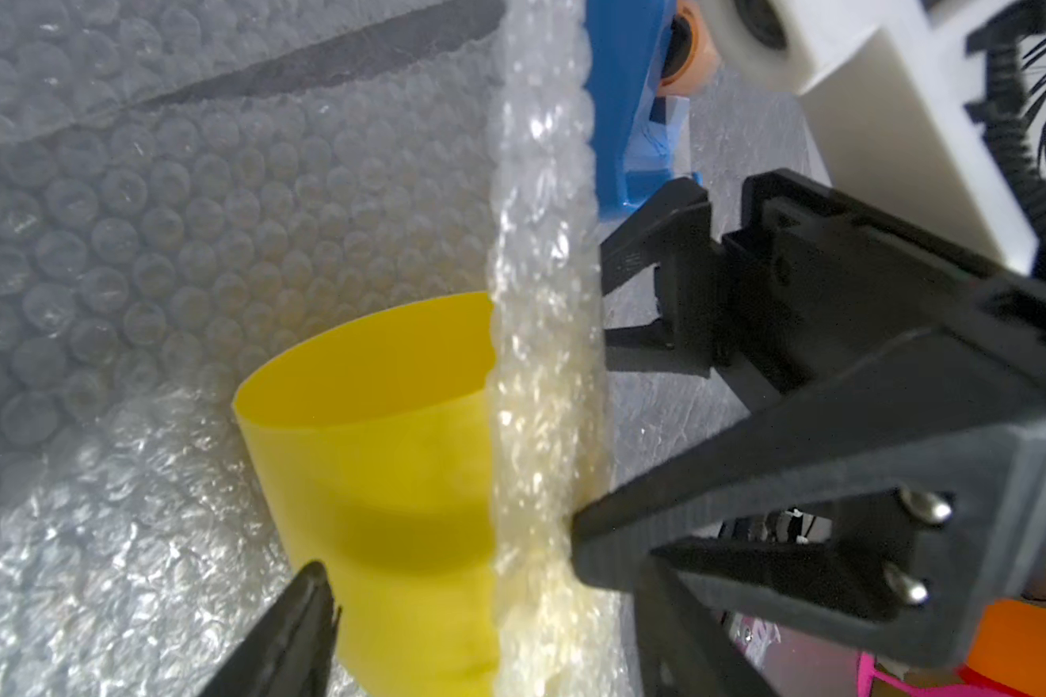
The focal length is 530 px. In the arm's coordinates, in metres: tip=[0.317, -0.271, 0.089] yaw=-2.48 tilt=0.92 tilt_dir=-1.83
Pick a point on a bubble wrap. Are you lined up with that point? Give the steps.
Bubble wrap: at (563, 696)
Going straight down, the gripper lands at: (453, 561)
Error right in the picture ≈ 0.021 m
Error up in the picture ≈ -0.029 m
Picture right, in the arm's axes = (cos(yaw), sin(yaw)) = (cos(-2.48), sin(-2.48)) = (-0.789, -0.614)
Picture up, in the arm's axes = (-sin(yaw), cos(yaw)) = (0.614, -0.789)
Move = error right × picture right + error up × picture up = 0.021 × (-0.789, -0.614) + (-0.029) × (0.614, -0.789) = (-0.034, 0.010) m
Target = tip + move = (0.317, -0.271) + (-0.034, 0.010) = (0.283, -0.261) m
Distance to move = √((-0.034)² + 0.010²) = 0.035 m
Lined up (within 0.02 m)? 0.035 ≥ 0.02, so no
